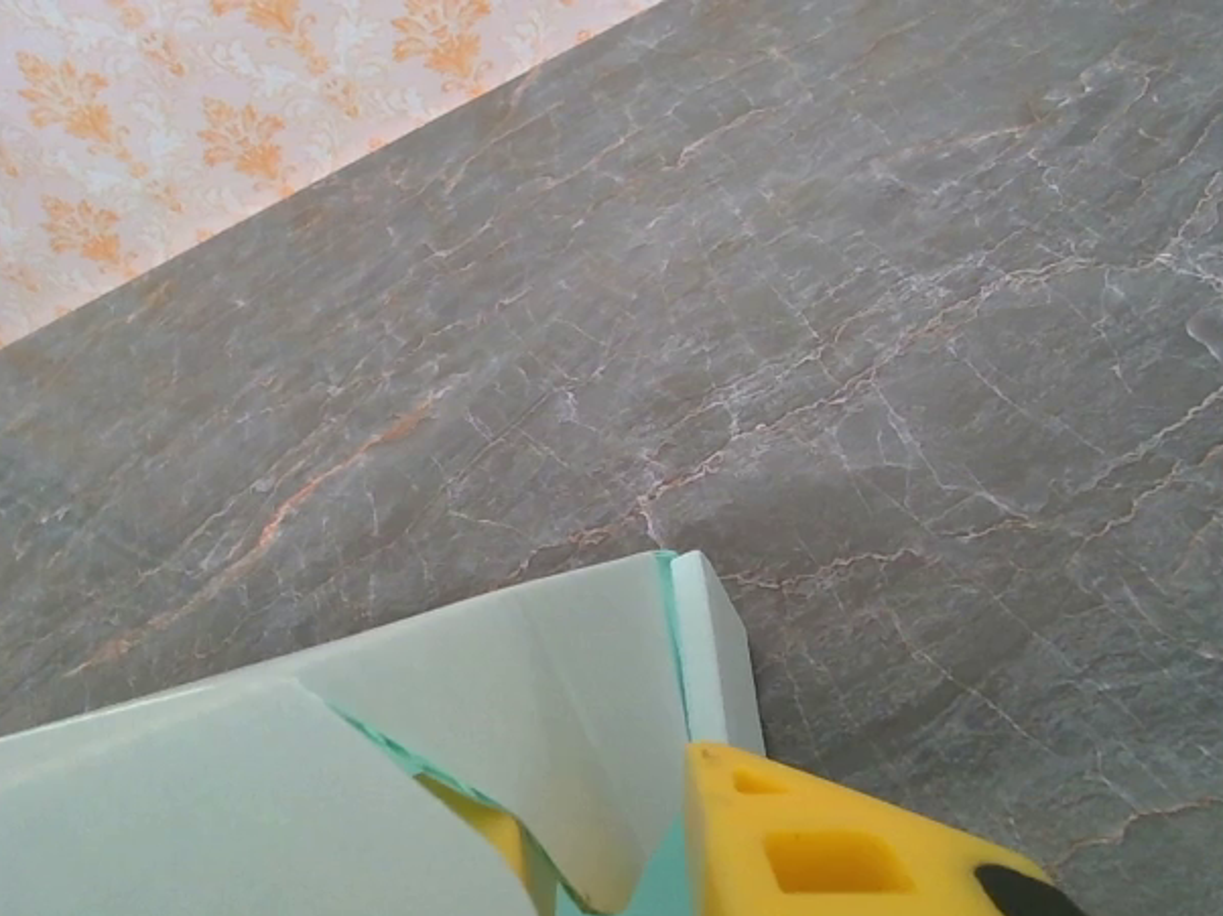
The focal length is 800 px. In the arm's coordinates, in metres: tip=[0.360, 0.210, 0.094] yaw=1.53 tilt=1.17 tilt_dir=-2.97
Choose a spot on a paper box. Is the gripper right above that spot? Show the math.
Paper box: pixel (561, 711)
Where the gripper would land: (820, 901)
Gap right in the picture ≈ -0.009 m
Gap up in the picture ≈ 0.010 m
Picture right, in the arm's axes = (cos(yaw), sin(yaw)) = (cos(1.53), sin(1.53)) = (0.041, 0.999)
Picture up, in the arm's axes = (-sin(yaw), cos(yaw)) = (-0.999, 0.041)
Move = gap right × picture right + gap up × picture up = -0.009 × (0.041, 0.999) + 0.010 × (-0.999, 0.041) = (-0.010, -0.009) m
New position = tip + move = (0.360, 0.210) + (-0.010, -0.009) = (0.350, 0.201) m
Distance to move = √((-0.010)² + (-0.009)²) = 0.013 m
Lined up (within 0.02 m)? 0.013 < 0.02, so yes
